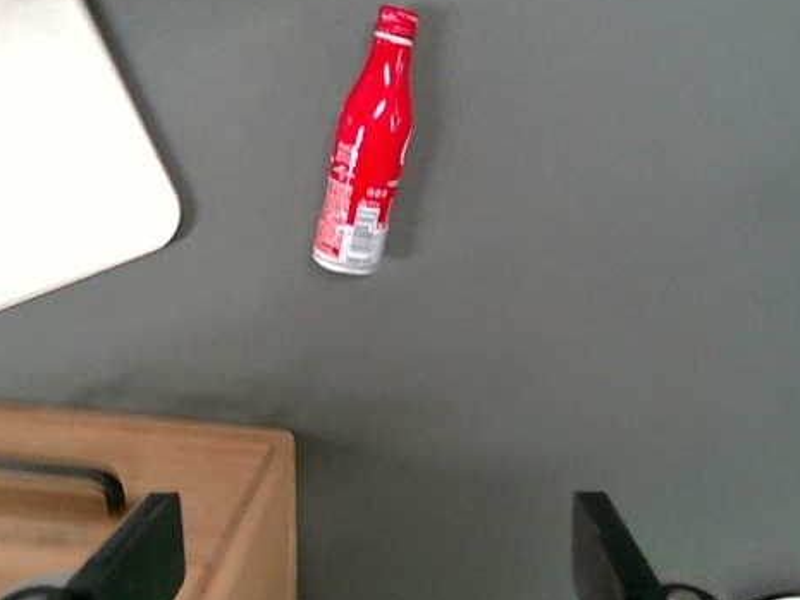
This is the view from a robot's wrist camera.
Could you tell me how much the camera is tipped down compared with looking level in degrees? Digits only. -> 70
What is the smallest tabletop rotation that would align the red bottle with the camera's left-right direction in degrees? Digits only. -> 76
